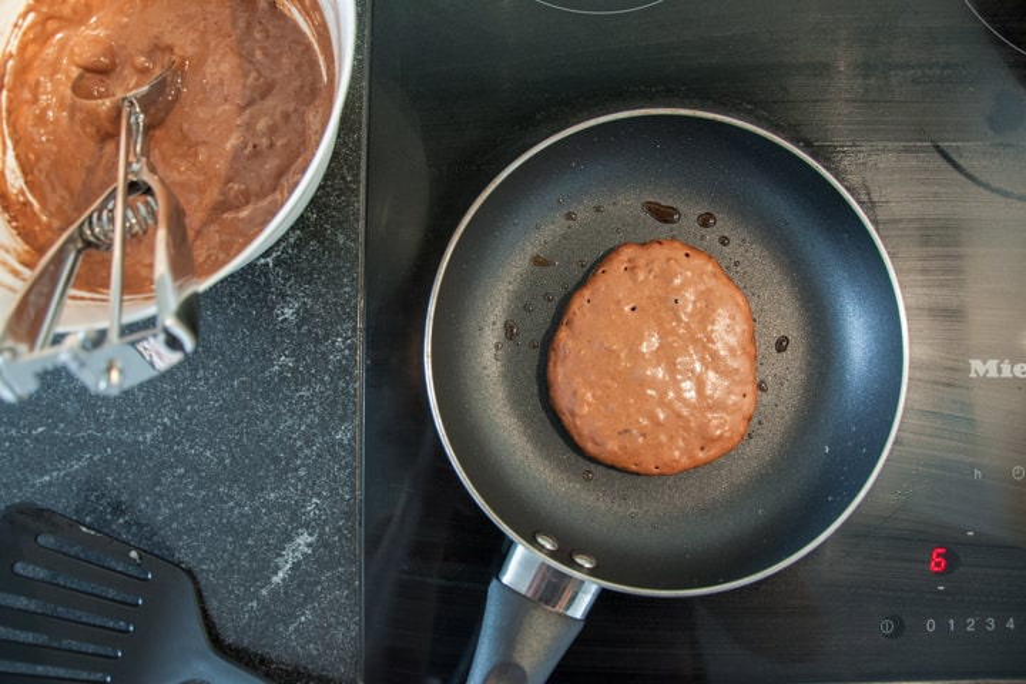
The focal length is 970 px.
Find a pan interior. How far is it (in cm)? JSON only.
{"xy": [784, 292], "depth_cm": 49.7}
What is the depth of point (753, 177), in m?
0.495
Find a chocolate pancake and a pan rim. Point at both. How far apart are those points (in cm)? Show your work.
Chocolate pancake: at (656, 359), depth ≈ 47.6 cm
Pan rim: at (812, 167), depth ≈ 46.9 cm
Gap in the image plane ≈ 11.9 cm
Depth gap = 47.6 - 46.9 = 0.7 cm
Straight-line distance = sqrt(gap in the image plane^2 + depth gap^2) = sqrt(11.9^2 + 0.7^2) = 11.9 cm
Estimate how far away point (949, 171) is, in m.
0.486
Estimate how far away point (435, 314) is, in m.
0.467
